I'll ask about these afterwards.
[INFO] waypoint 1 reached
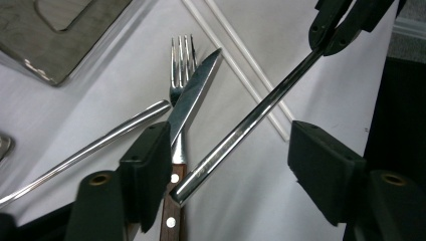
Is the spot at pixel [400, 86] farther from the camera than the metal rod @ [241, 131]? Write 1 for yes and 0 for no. 1
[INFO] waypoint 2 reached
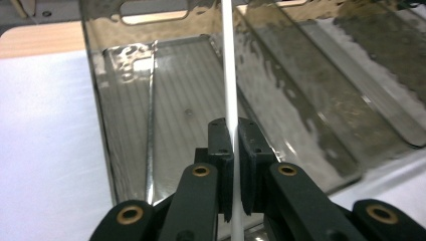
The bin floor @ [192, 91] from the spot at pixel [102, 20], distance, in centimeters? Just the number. 13.4
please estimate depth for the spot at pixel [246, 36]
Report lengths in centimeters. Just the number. 23.2
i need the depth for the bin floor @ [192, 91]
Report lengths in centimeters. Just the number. 26.0
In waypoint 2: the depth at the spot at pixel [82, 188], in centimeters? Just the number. 18.6
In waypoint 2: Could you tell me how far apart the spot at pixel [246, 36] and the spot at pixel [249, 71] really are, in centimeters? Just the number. 3.7
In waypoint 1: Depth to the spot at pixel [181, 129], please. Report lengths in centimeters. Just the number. 16.3
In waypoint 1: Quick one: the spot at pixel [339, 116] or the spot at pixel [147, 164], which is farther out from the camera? spot at pixel [339, 116]
